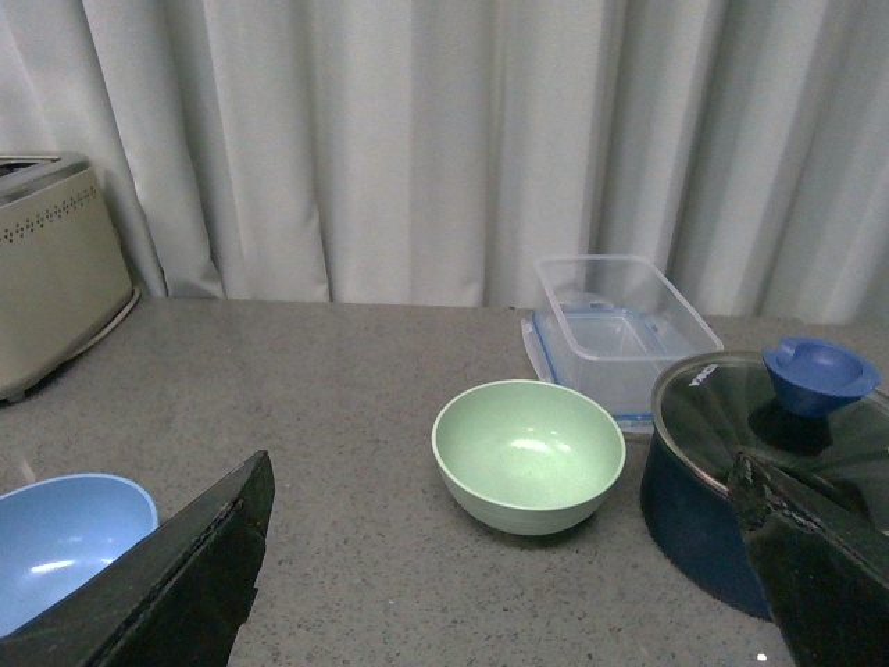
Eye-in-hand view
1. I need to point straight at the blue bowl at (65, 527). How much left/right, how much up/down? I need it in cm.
Left: 26.4 cm and down: 22.4 cm.
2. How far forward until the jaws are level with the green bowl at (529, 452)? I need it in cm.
~26.8 cm.
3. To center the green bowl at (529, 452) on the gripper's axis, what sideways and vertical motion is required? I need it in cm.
Right: 6.0 cm and down: 23.4 cm.
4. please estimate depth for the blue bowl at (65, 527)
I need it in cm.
~36.8 cm.
